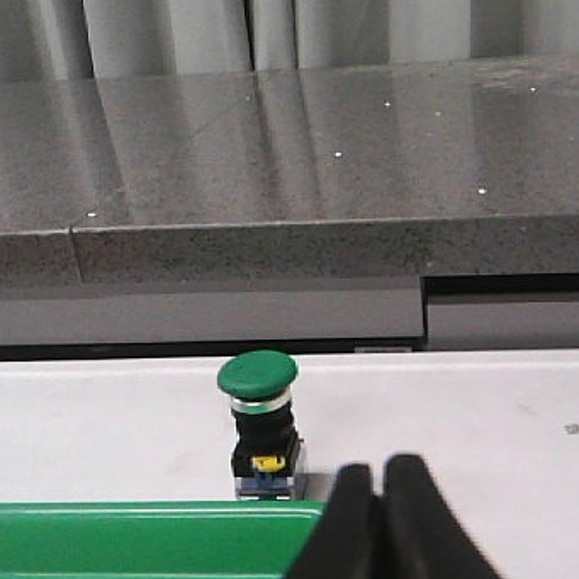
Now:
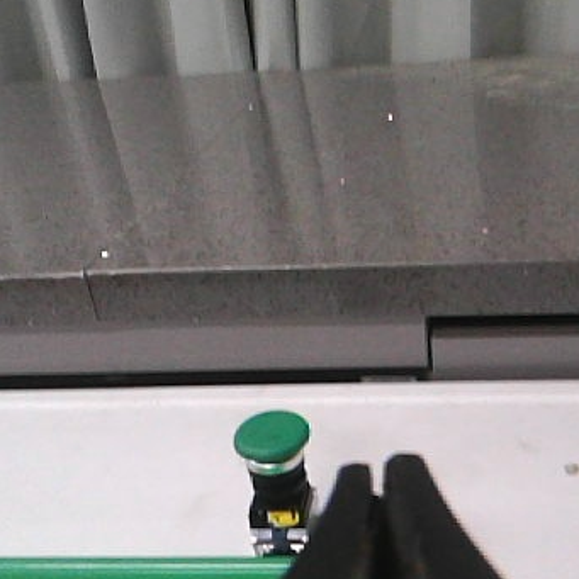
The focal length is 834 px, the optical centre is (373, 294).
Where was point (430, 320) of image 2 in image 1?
[425, 281]
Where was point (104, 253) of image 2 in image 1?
[91, 214]
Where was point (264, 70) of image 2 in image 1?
[262, 69]
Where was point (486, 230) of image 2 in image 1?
[483, 190]
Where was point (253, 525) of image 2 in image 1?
[237, 473]
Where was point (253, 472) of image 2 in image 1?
[237, 412]
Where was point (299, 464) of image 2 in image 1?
[285, 405]
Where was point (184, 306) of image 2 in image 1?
[171, 267]
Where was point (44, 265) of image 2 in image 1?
[29, 226]
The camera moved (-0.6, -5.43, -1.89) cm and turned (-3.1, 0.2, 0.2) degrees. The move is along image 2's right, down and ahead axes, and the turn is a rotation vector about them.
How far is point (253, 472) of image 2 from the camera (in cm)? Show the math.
Match in image 1: (237, 412)
Lens distortion: small
Without the rotation = (237, 412) rotated by (3.1, -0.2, -0.2) degrees = (235, 367)
Parallax in y = 367 - 472 = -105 px
Pixels from centre = 367 - 294 = 73 px
Depth = (focal length × move down - pixels from centre × move ahead) / parallax = (834 × (-5.43) - 73 × (-1.89)) / (-105) = (-4528.62 - (-137.97)) / (-105) = -4390.65 / (-105) = 41.8 cm
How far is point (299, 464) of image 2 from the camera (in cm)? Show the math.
Match in image 1: (285, 405)
Lens distortion: small
Without the rotation = (285, 405) rotated by (3.1, -0.2, -0.2) degrees = (283, 360)
Parallax in y = 360 - 464 = -104 px
Pixels from centre = 360 - 294 = 66 px
Depth = (focal length × move down - pixels from centre × move ahead) / parallax = (834 × (-5.43) - 66 × (-1.89)) / (-104) = (-4528.62 - (-124.74)) / (-104) = -4403.88 / (-104) = 42.3 cm
